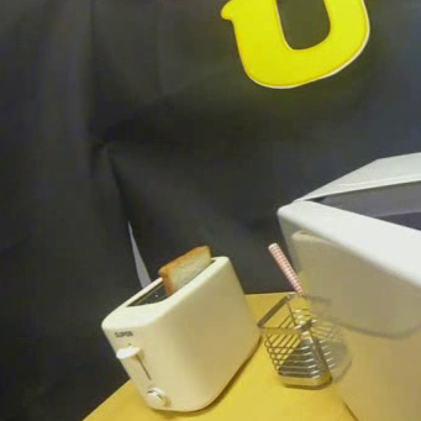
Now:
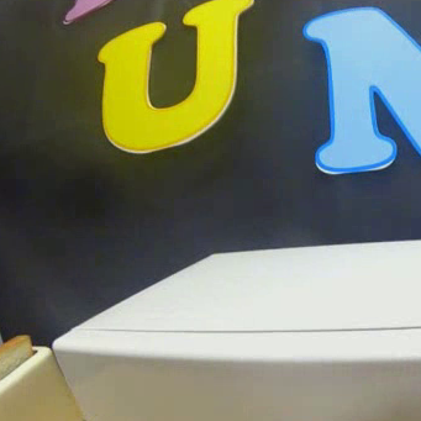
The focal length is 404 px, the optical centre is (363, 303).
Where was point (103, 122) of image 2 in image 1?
[244, 67]
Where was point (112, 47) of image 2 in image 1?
[234, 5]
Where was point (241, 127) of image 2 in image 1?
[377, 61]
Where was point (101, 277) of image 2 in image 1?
[260, 202]
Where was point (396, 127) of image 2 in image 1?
out of view
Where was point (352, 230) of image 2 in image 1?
out of view
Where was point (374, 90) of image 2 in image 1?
out of view
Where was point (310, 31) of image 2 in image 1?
out of view
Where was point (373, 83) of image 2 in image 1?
out of view
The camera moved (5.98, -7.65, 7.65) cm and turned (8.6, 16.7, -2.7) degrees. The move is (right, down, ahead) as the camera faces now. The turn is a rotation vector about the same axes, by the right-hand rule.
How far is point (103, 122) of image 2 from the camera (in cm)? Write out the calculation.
Same point in image 1: (244, 67)
Lens distortion: too large to triangulate
Depth by eye ≈ 52.2 cm
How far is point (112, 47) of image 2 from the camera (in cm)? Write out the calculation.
Same point in image 1: (234, 5)
Lens distortion: too large to triangulate
Depth by eye ≈ 47.5 cm
